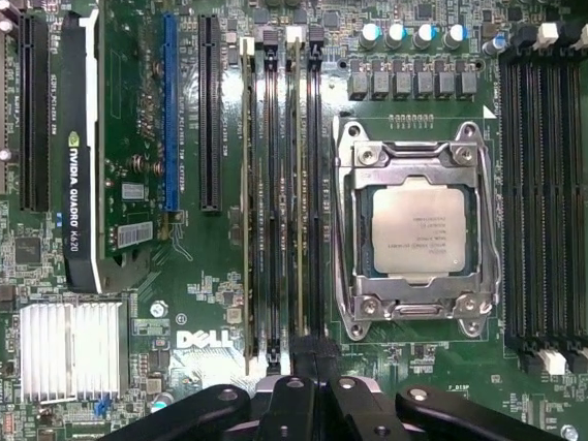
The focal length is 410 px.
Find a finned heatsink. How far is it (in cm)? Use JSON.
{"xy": [69, 349], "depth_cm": 18.1}
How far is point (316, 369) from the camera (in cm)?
13.1
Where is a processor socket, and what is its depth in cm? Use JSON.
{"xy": [418, 225], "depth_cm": 18.8}
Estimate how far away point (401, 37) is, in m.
0.188
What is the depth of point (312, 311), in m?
0.191
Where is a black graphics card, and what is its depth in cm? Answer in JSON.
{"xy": [80, 142], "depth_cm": 12.3}
